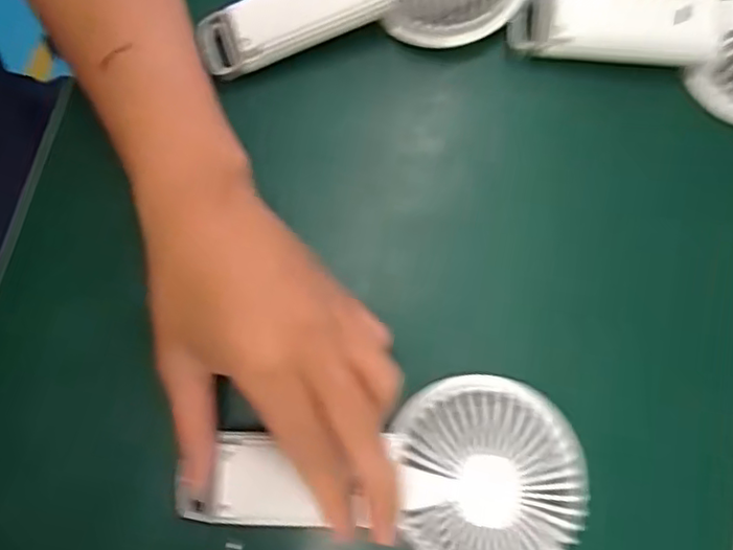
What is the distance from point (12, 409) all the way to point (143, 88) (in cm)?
18.0

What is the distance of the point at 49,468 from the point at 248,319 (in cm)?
15.1

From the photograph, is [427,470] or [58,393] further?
[58,393]

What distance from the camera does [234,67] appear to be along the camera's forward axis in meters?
0.333

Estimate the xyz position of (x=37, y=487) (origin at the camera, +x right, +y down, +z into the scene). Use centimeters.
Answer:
(-16.7, 10.6, 33.4)

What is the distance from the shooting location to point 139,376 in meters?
0.348

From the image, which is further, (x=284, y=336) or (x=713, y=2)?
(x=713, y=2)

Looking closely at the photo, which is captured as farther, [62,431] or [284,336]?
[62,431]

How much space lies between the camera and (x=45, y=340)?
1.111 feet

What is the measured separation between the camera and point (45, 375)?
13.37 inches

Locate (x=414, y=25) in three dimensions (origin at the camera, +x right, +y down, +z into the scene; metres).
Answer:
(0.026, -0.137, 0.336)

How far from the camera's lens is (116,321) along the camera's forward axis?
34.3 cm

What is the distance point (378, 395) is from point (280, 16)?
0.200 m

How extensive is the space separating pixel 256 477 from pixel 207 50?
0.222 m

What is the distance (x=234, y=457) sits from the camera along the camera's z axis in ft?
1.009

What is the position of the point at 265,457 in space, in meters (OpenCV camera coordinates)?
(-0.048, 0.083, 0.307)

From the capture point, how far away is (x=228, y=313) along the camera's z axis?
273 mm

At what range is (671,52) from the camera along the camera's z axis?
32.9cm

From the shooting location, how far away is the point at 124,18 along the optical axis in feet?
0.956

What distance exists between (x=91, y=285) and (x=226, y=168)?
10.6cm

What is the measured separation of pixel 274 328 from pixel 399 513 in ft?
0.322
